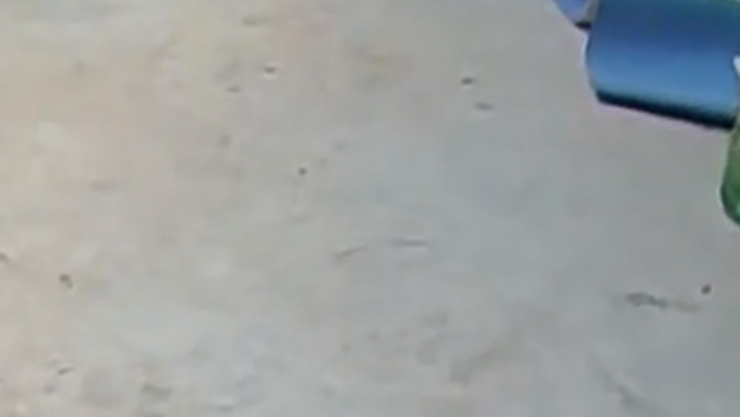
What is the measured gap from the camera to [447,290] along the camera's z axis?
60.43 inches

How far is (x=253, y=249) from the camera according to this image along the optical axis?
5.290 feet

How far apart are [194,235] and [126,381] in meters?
0.293

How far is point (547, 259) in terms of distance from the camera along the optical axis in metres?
1.597

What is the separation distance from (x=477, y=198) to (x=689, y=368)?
0.394 metres

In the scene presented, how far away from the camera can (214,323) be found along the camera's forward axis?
1.452 m

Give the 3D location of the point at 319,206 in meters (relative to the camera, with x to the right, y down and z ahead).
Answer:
(-0.057, -0.002, 1.744)

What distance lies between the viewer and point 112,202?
167.2 cm

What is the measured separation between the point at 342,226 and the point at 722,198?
44.6 centimetres

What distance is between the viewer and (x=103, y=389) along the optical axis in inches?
53.22

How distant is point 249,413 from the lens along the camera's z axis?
1.323 meters

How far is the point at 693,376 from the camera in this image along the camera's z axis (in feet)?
4.669

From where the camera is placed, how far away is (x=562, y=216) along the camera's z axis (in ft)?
5.623

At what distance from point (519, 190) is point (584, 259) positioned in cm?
18.5

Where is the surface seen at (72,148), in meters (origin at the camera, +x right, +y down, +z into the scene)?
(-0.347, -0.069, 1.795)

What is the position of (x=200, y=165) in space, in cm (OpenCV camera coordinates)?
(-20.2, -5.1, 183.1)
